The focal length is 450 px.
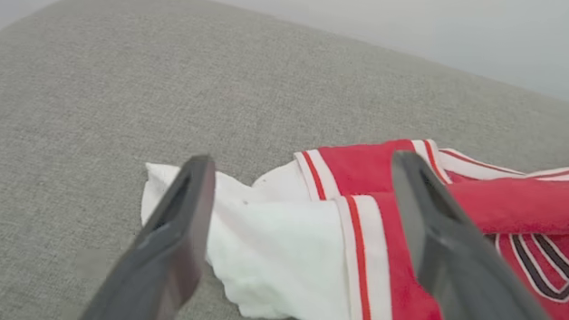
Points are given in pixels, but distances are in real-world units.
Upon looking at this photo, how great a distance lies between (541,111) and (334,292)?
0.25 meters

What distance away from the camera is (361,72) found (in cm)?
36.0

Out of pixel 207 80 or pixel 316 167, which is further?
pixel 207 80

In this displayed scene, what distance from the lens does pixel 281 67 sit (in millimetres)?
353

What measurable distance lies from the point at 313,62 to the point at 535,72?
37.9 cm

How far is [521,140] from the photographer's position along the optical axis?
30.9cm

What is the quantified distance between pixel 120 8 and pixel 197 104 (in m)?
0.17

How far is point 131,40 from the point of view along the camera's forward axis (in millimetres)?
364

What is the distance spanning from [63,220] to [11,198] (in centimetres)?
3.2

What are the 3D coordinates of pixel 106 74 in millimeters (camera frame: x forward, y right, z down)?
(324, -129, -62)

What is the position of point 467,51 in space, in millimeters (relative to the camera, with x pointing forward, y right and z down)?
(571, 247, -145)

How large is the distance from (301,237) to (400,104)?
17.3cm

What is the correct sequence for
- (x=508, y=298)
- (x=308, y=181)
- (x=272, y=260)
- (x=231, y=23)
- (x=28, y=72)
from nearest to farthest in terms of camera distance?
(x=508, y=298) → (x=272, y=260) → (x=308, y=181) → (x=28, y=72) → (x=231, y=23)

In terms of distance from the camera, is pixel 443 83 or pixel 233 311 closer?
pixel 233 311

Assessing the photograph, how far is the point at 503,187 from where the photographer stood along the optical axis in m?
0.24

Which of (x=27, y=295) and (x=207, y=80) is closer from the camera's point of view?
(x=27, y=295)

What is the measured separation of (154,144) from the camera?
27.8cm

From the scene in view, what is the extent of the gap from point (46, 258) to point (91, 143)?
0.247 ft

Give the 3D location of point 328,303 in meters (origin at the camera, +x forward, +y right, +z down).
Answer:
(0.191, 0.018, 0.058)

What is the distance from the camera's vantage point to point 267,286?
198 millimetres

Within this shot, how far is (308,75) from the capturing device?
349 mm

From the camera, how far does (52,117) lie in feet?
0.94

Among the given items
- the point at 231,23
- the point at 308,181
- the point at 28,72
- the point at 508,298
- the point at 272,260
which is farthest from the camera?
the point at 231,23
